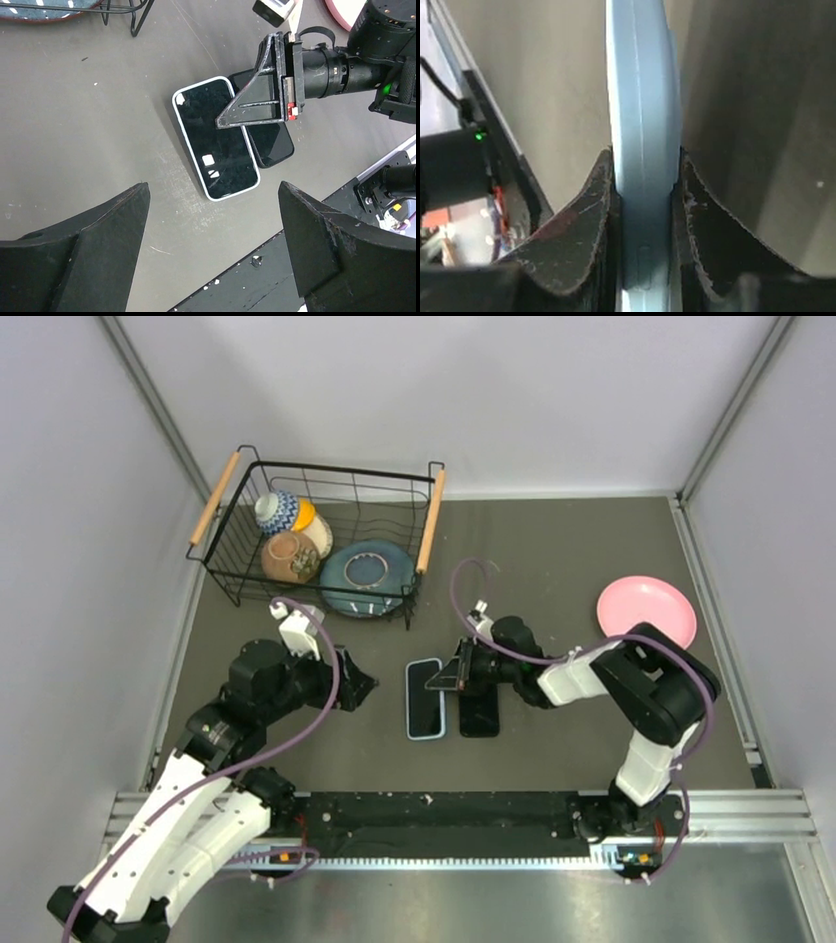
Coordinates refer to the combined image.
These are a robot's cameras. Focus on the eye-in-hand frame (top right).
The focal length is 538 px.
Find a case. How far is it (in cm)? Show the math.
Location: (639, 71)
Edges: (614, 173), (677, 169)
Size in the image = √((677 − 614)² + (173 − 169)²) = 63 px
Physical size ≈ 1.2 cm
Depth = focal length × physical size ÷ size in the image = 538 × 1.2 ÷ 63 = 10.2 cm
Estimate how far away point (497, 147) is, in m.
0.43
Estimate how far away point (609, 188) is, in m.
0.11
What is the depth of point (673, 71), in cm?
10.0
